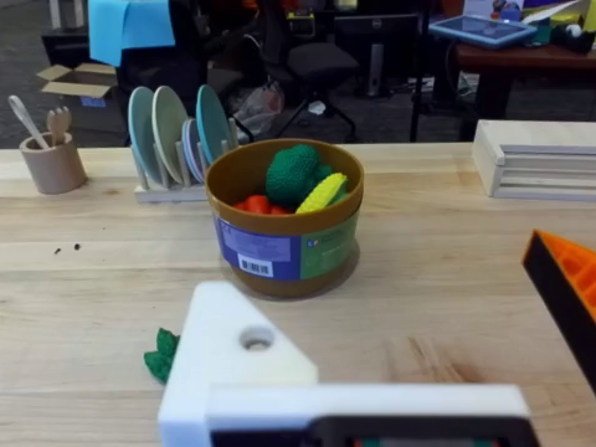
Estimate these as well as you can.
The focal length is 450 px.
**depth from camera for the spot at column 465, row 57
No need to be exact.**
137 centimeters.

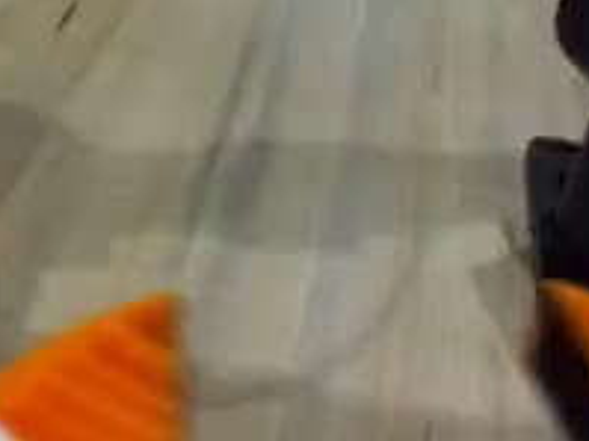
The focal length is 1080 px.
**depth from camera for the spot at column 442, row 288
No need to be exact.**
49 centimeters.

